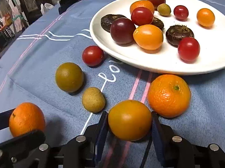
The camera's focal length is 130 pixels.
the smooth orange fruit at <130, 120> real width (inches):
1.5
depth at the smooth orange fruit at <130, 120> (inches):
3.9
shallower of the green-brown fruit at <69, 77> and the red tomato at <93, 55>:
green-brown fruit
